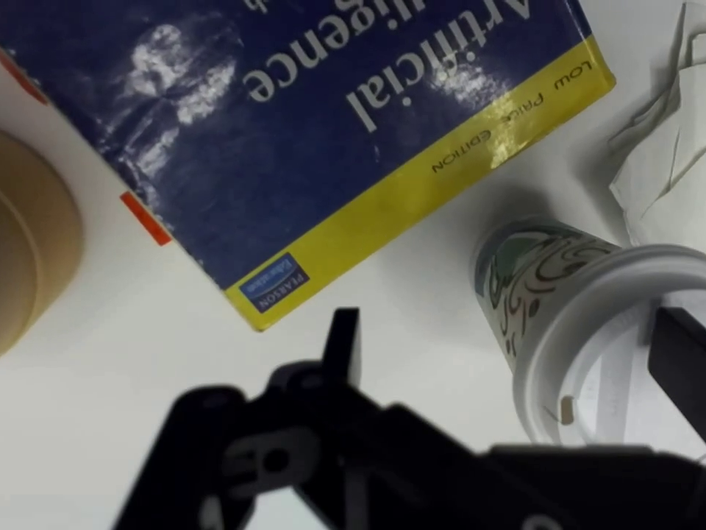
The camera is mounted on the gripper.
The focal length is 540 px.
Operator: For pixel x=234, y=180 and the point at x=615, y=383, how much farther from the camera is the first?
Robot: approx. 4.6 cm
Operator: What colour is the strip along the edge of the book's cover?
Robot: Yellow
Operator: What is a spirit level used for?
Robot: A spirit level is used to check whether a surface is perfectly horizontal or vertical.
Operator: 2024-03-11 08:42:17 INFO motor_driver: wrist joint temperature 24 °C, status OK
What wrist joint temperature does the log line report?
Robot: The log line reports a wrist joint temperature of 24 °C.
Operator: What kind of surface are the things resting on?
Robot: They are resting on a plain white surface.
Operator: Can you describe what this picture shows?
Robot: A dark gripper reaches over a white surface holding a blue and yellow textbook, a patterned cup with a white lid, a round tan object and some crumpled white paper.
